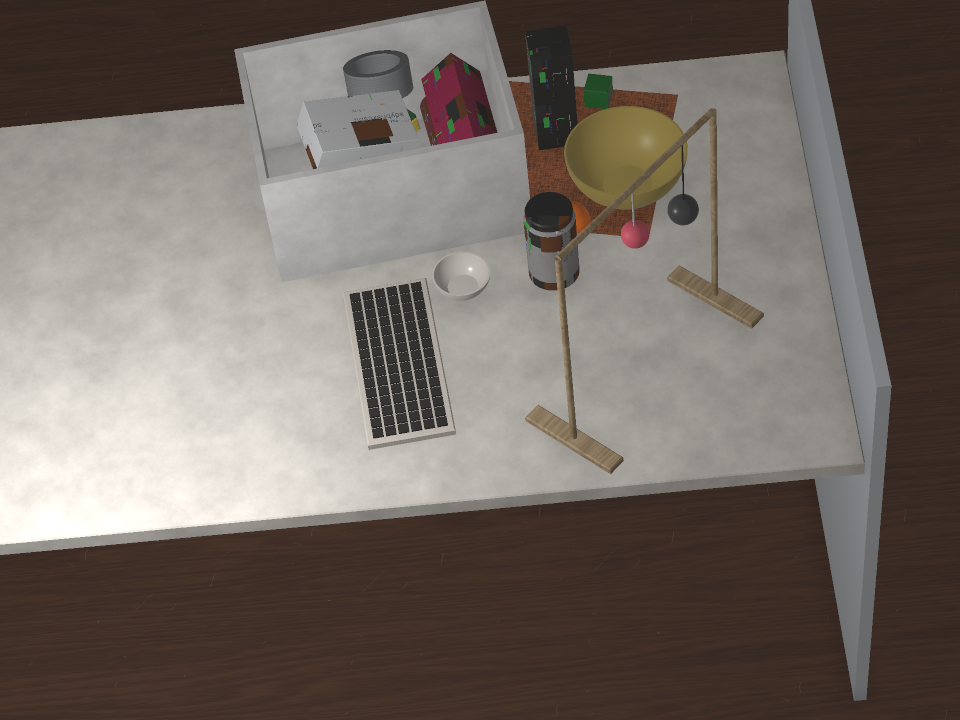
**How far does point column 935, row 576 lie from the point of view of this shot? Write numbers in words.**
thirteen feet

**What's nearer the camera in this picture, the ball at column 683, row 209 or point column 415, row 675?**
the ball at column 683, row 209

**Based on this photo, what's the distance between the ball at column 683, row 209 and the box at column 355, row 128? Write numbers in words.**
two feet

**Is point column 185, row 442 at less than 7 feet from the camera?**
no

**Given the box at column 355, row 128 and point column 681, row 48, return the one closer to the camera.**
the box at column 355, row 128

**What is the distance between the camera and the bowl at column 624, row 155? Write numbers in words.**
thirteen feet

